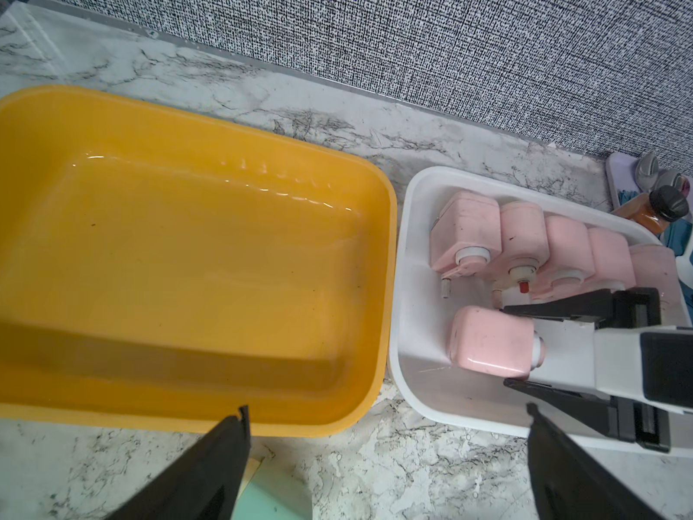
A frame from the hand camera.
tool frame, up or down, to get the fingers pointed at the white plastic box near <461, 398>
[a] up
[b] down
b
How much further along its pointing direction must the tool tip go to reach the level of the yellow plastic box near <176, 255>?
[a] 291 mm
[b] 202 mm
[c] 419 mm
b
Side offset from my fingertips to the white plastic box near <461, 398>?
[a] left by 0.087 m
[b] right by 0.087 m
b
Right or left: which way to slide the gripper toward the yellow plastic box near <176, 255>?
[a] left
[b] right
a
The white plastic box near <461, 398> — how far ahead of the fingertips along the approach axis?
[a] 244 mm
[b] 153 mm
b
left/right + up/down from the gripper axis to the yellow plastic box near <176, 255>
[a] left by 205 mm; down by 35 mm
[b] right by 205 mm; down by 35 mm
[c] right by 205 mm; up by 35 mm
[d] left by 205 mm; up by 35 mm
a
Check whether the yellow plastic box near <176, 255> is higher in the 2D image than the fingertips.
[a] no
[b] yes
b
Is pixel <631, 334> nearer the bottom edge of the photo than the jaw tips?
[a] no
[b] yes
a
